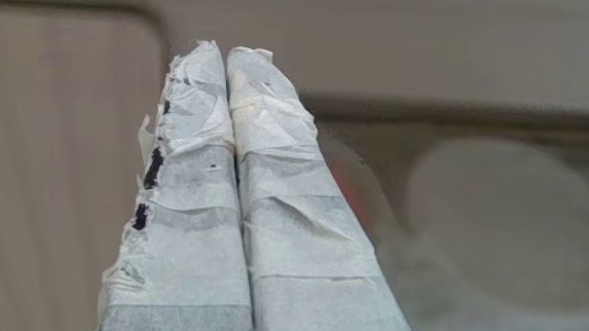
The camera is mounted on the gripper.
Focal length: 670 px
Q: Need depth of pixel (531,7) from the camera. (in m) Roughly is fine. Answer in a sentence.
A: Pixel (531,7) sits 0.42 m from the camera.
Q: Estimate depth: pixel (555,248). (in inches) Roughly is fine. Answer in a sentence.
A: The estimated depth of pixel (555,248) from the camera is 34 in.
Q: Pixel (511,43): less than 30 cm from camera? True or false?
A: False.
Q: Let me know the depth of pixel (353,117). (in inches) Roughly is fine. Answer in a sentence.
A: The distance between the lens and pixel (353,117) is 39 in.
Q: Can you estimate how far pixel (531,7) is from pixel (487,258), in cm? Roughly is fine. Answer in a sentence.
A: distance from pixel (487,258) to pixel (531,7) is roughly 46 cm
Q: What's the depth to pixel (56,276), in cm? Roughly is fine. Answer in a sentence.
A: Pixel (56,276) lies at roughly 64 cm from the camera.
